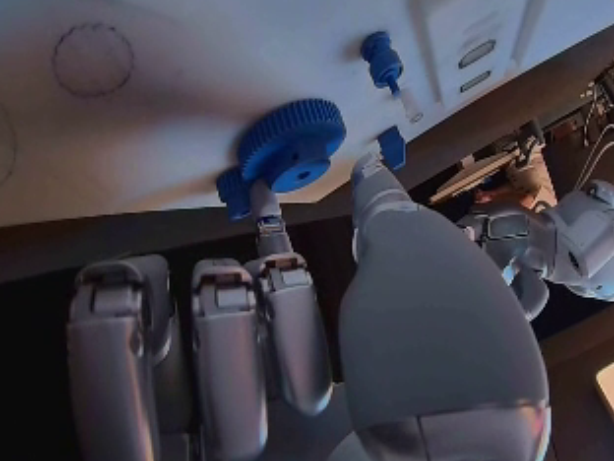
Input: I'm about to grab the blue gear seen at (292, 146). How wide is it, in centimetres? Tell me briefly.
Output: The real-world width of the blue gear seen at (292, 146) is close to 5.4 centimetres.
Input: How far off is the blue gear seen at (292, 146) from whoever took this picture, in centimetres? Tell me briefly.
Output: The distance between the lens and the blue gear seen at (292, 146) is 12.3 centimetres.
